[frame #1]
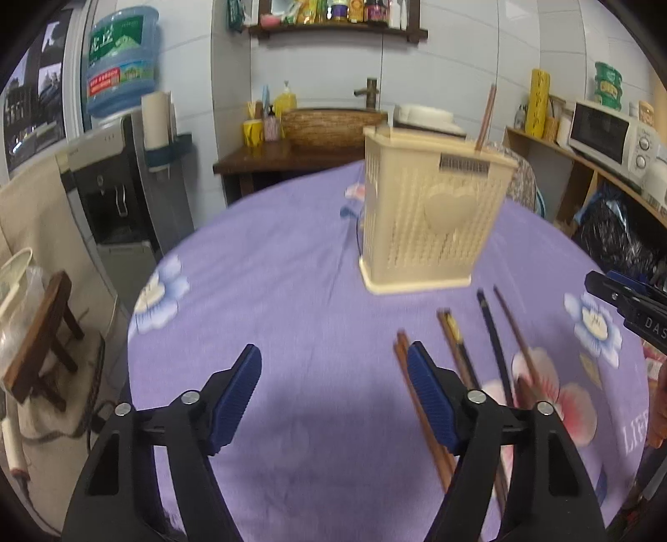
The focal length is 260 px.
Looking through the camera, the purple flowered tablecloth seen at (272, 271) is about 286 millimeters away.
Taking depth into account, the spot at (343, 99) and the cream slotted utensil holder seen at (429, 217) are 1053 millimeters apart.
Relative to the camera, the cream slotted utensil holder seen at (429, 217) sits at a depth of 209 millimeters.
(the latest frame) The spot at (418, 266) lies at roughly 250 millimeters from the camera.
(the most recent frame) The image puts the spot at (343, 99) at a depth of 941 millimeters.
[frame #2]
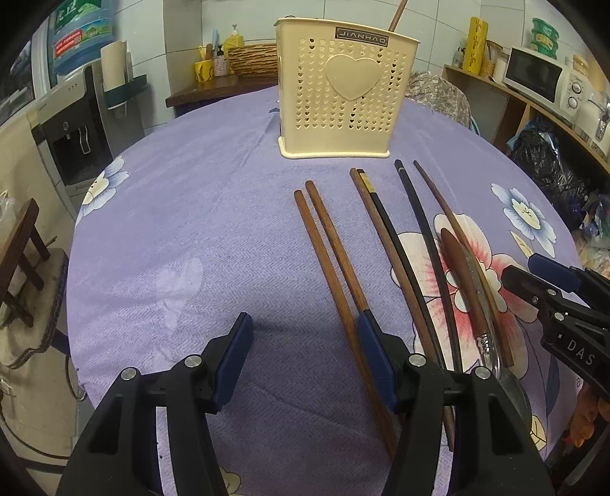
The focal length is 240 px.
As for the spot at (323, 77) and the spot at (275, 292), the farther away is the spot at (323, 77).
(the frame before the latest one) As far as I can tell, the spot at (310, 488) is 125 millimeters from the camera.
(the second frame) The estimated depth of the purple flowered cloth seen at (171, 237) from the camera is 163 millimeters.
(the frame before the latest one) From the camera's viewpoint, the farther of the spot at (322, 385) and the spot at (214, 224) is the spot at (214, 224).
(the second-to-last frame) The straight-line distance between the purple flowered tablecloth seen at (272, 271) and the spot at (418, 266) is 161 millimeters.
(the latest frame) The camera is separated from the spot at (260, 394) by 101 millimeters.
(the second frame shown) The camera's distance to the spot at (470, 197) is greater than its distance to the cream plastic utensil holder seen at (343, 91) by 38 millimeters.
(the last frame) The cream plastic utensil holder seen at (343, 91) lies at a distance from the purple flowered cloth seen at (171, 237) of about 204 millimeters.
